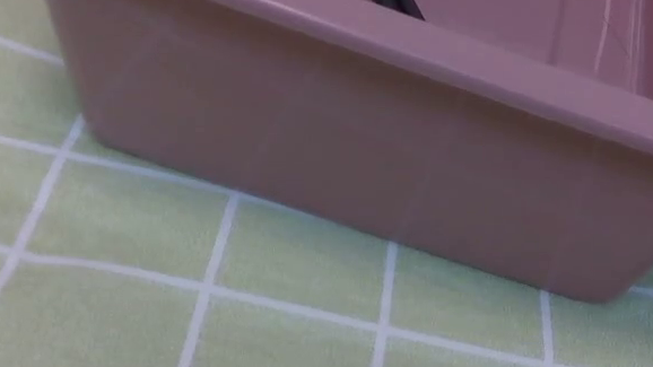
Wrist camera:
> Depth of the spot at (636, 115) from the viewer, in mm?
222 mm
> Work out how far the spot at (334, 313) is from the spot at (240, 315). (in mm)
26 mm
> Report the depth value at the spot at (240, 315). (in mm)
271 mm
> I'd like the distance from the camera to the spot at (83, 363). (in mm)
252 mm
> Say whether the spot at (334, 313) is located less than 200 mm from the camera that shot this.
no
